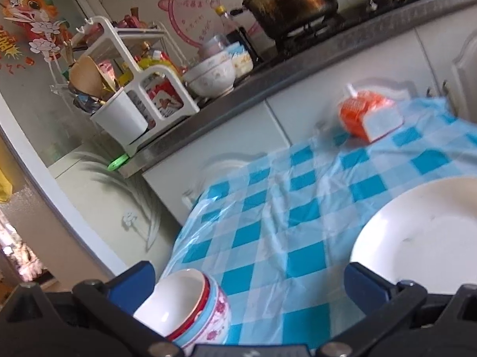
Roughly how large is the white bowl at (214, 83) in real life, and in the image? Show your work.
Physical size ≈ 10.6 cm
Edge pixels: (196, 94), (235, 69)
Size in pixels = √((235 − 196)² + (94 − 69)²) = 46 px
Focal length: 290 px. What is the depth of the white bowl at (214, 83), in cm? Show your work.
Depth = focal length × physical size ÷ size in pixels = 290 × 10.6 ÷ 46 = 66.8 cm
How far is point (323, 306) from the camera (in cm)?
28.6
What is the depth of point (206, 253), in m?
0.507
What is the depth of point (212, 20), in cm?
97.7
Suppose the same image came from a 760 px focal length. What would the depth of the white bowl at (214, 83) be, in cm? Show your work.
Depth = focal length × physical size ÷ size in pixels = 760 × 10.6 ÷ 46 = 175.1 cm
